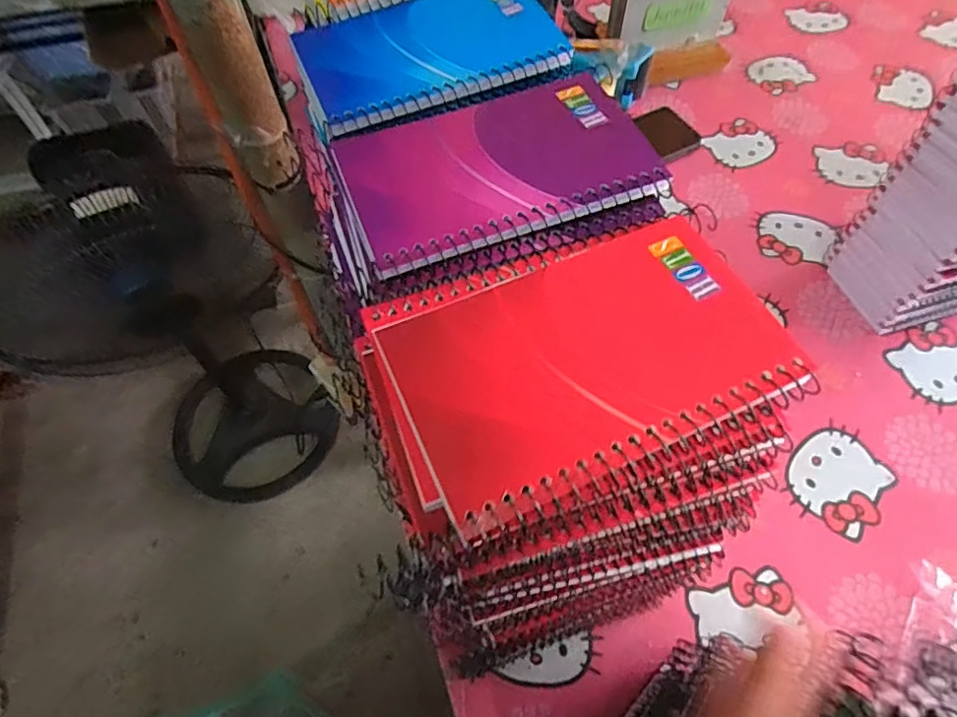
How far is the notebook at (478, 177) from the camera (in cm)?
24.7
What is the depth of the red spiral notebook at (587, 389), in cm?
20.2
